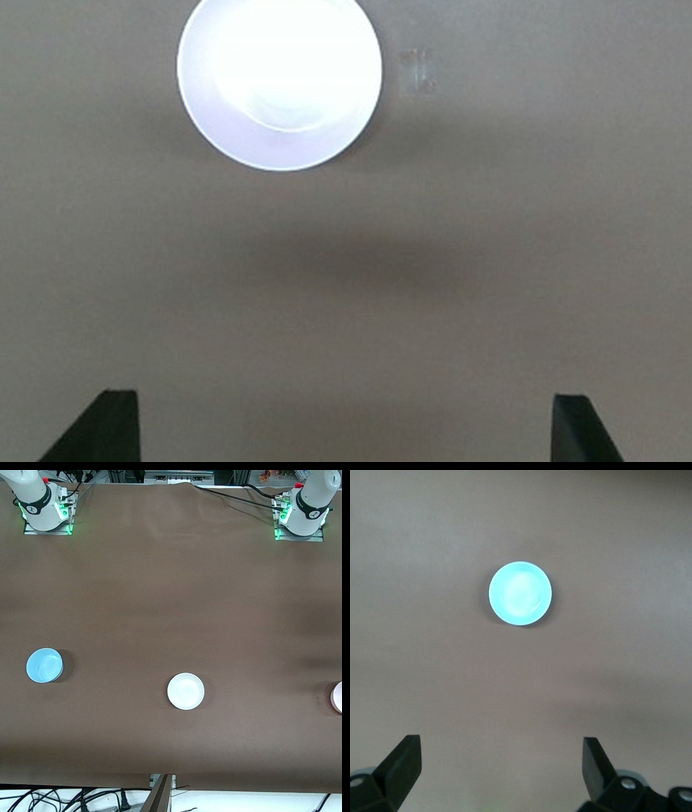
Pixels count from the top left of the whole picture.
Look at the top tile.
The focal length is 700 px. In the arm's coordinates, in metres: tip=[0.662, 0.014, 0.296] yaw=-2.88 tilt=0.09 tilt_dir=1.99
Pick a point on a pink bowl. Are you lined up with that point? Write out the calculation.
Pink bowl: pixel (280, 71)
Spot straight below the gripper: (370, 153)
Offset right in the image ≈ -0.056 m
Offset up in the image ≈ 0.054 m
Image right, in the arm's axes = (cos(yaw), sin(yaw)) = (cos(-2.88), sin(-2.88)) = (-0.966, -0.259)
Image up, in the arm's axes = (-sin(yaw), cos(yaw)) = (0.259, -0.966)
Move = offset right * image right + offset up * image up = -0.056 * (-0.966, -0.259) + 0.054 * (0.259, -0.966) = (0.068, -0.038) m
New position = tip + move = (0.662, 0.014) + (0.068, -0.038) = (0.730, -0.024) m
Distance to move = sqrt(0.068^2 + (-0.038)^2) = 0.078 m
Lined up (within 0.02 m)? 0.078 >= 0.02, so no
